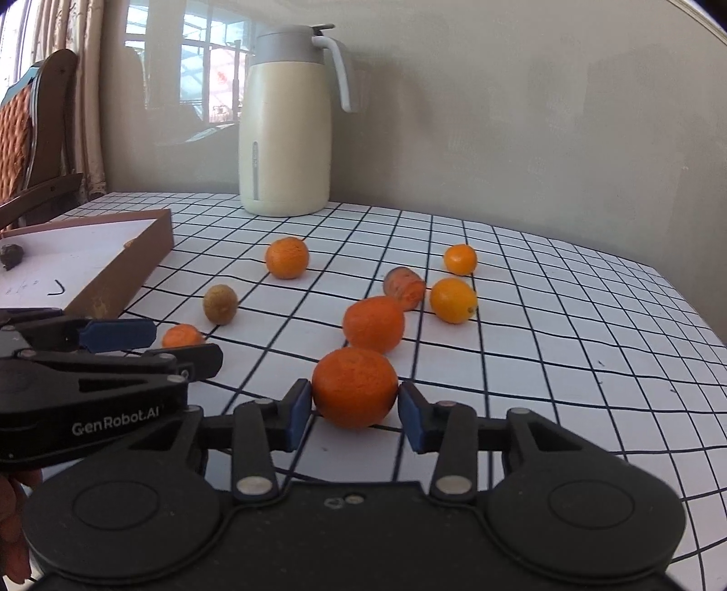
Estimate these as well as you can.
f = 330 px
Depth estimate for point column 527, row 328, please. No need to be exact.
255 mm.
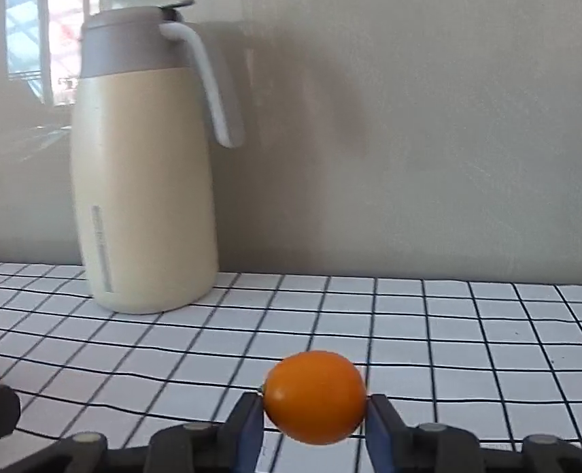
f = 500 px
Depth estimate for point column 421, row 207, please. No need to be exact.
510 mm.
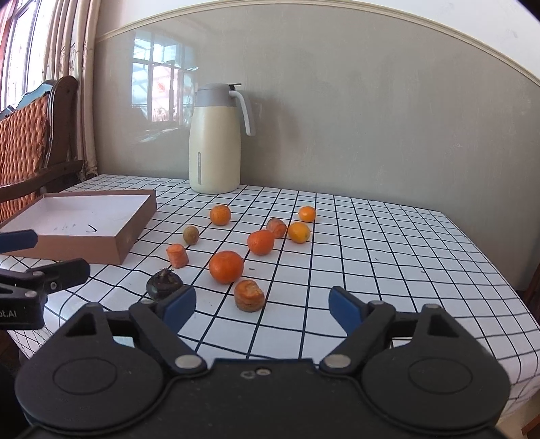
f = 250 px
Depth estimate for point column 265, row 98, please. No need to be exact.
634 mm.
